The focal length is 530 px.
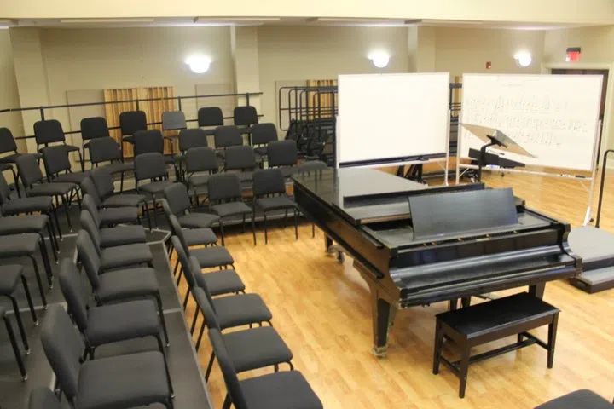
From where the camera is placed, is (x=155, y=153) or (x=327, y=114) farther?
(x=327, y=114)

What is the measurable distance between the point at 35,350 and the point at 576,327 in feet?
12.7

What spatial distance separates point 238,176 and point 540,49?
8.90m

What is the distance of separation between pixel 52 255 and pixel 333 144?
331 centimetres

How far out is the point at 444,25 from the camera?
10.1 m

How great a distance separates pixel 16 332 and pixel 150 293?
0.94m

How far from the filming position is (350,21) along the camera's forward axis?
8492 millimetres

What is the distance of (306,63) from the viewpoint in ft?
32.7

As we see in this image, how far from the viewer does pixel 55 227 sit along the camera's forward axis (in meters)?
5.75

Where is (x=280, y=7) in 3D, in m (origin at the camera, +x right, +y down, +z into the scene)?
(-0.37, -2.69, 7.18)

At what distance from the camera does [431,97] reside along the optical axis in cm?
641

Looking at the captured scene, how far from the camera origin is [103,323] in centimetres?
308

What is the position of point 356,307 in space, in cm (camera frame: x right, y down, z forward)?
(42, 88, 448)

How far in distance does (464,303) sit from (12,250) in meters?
3.27

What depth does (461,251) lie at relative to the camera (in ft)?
10.8

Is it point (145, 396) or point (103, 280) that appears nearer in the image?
point (145, 396)

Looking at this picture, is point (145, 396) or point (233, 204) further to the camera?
point (233, 204)

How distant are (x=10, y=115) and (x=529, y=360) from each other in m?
8.16

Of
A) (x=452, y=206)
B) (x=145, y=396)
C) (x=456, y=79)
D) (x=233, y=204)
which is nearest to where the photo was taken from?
(x=145, y=396)

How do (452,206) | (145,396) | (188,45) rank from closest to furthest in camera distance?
(145,396), (452,206), (188,45)

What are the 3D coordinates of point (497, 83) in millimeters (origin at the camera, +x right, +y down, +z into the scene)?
(2215, -1403, 6113)

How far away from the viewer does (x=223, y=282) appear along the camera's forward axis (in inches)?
152

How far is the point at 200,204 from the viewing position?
7.17 meters
